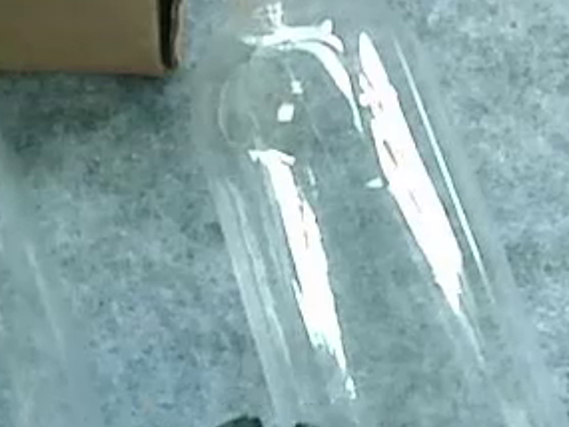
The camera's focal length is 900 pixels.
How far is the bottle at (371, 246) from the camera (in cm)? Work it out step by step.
Actual span: about 5.0 cm
Edges: (241, 296), (481, 204)
Span in the image = sqrt((481 - 241)^2 + (296 - 204)^2) = 257 px
Distance from the camera = focal length * actual span / span in the image = 900 * 5.0 / 257 = 17.5 cm
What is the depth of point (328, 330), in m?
0.162
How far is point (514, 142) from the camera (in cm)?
17.9
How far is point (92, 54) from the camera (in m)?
0.163
